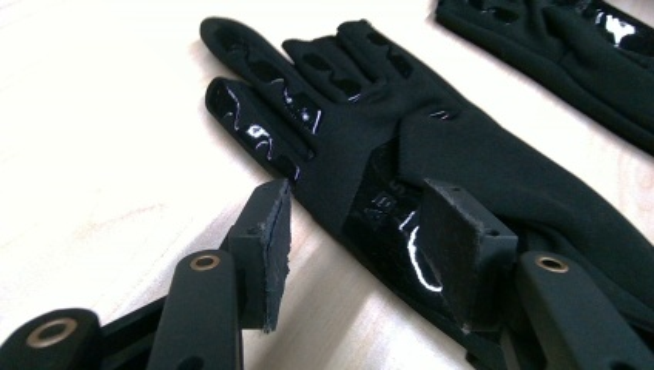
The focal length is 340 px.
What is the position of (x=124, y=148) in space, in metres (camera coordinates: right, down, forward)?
(-0.077, -0.014, 0.127)

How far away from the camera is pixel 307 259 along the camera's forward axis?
4.81 inches

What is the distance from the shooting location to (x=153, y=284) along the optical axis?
10.9cm

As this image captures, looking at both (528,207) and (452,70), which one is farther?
(452,70)

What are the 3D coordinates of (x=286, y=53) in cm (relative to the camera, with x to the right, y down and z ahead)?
(-1.9, -6.4, 16.3)

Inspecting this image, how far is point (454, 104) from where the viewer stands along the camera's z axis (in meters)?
0.17

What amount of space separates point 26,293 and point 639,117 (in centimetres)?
28.3

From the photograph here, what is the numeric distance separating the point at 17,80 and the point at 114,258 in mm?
86

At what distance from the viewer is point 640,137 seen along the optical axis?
0.583ft

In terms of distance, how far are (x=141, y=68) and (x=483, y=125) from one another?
159 millimetres

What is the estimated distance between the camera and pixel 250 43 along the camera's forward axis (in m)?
0.14

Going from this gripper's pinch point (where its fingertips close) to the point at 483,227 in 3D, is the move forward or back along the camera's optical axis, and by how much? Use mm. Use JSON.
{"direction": "back", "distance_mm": 42}

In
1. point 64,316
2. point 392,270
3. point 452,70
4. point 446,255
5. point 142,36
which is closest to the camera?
point 64,316

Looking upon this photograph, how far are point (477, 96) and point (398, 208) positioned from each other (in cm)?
9.8

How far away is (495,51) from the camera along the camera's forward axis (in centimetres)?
19.2

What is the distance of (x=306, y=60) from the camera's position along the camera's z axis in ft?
0.52

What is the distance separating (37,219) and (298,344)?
0.318 feet

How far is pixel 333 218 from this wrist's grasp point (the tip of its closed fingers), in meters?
0.009

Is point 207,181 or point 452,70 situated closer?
point 207,181

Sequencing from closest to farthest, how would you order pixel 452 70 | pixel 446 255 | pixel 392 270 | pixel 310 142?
1. pixel 446 255
2. pixel 392 270
3. pixel 310 142
4. pixel 452 70

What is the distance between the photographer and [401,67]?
0.17 m

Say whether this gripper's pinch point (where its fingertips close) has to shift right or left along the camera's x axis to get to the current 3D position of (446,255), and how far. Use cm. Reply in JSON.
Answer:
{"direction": "right", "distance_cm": 1.9}

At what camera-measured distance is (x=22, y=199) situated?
0.371ft

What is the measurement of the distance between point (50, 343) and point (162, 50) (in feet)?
0.45

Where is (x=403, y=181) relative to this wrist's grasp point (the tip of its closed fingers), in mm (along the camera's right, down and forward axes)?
(18, -8, 12)

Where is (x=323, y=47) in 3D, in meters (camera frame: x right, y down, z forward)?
(-0.001, -0.069, 0.166)

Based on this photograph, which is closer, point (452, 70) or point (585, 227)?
point (585, 227)
